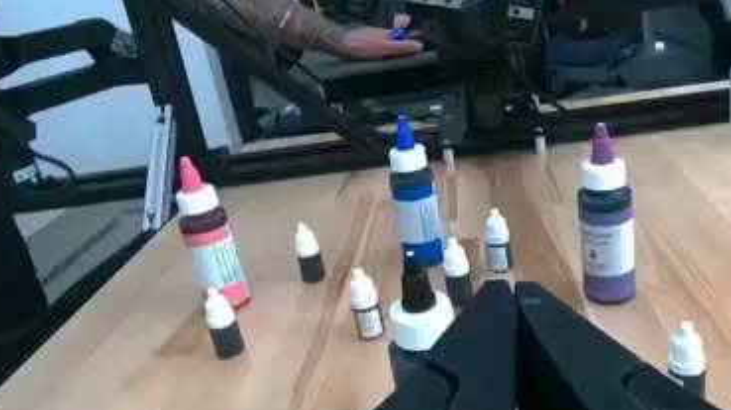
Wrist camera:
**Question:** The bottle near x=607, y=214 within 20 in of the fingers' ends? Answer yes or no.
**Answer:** yes

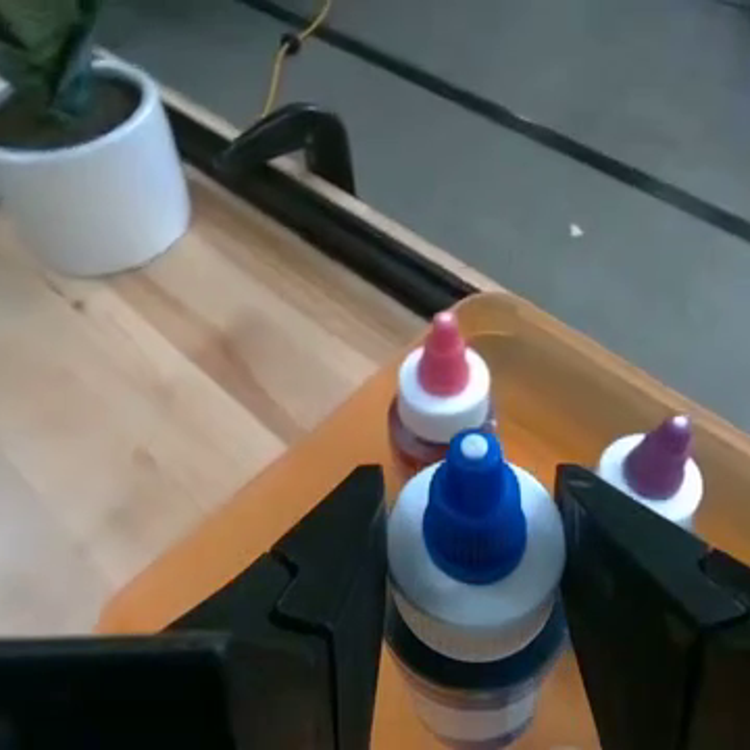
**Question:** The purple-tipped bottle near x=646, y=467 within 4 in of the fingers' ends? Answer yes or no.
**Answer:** yes

